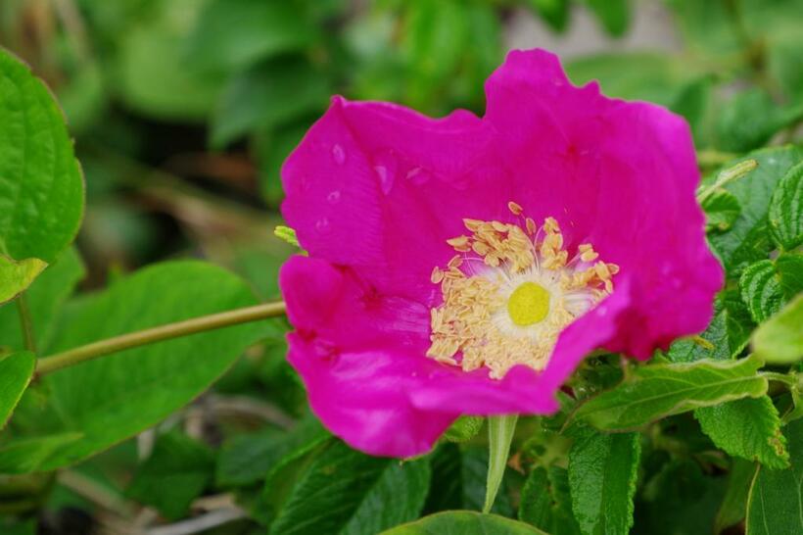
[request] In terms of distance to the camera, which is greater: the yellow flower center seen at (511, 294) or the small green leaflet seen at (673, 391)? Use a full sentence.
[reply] For the yellow flower center seen at (511, 294) versus the small green leaflet seen at (673, 391), the deeper object is the yellow flower center.
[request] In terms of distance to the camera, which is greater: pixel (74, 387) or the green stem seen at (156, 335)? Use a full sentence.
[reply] For pixel (74, 387) versus the green stem seen at (156, 335), the deeper object is pixel (74, 387).
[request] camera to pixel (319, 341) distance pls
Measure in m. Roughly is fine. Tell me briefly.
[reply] Pixel (319, 341) lies at roughly 0.25 m from the camera.
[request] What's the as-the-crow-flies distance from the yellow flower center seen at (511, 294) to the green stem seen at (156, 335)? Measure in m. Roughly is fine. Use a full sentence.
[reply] The green stem seen at (156, 335) lies at a distance from the yellow flower center seen at (511, 294) of about 0.07 m.
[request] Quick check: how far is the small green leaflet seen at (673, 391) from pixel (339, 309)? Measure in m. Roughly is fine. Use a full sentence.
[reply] Pixel (339, 309) lies at a distance from the small green leaflet seen at (673, 391) of about 0.06 m.
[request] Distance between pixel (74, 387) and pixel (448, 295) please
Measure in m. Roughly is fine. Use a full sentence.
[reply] The direct distance between pixel (74, 387) and pixel (448, 295) works out to 0.10 m.
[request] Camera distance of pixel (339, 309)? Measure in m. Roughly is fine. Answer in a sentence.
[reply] The distance from the camera to pixel (339, 309) comes out to 0.25 m.
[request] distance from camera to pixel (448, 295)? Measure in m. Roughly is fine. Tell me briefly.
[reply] The camera is separated from pixel (448, 295) by 0.27 m.
